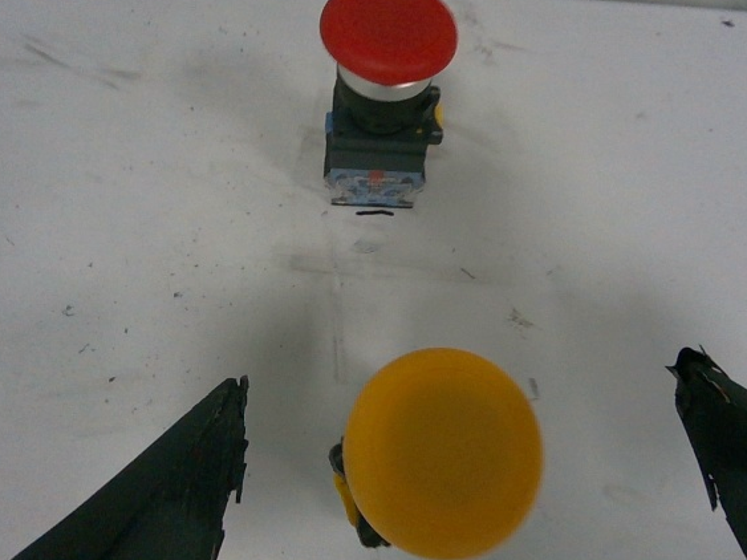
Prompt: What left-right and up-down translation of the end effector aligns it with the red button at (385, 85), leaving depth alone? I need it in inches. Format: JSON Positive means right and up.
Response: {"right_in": -0.5, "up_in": 1.5}

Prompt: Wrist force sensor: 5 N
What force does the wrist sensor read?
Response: The wrist force sensor reads 5 N.

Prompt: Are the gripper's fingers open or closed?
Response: Open.

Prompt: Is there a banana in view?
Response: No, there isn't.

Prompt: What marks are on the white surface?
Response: Dark specks and smudges.

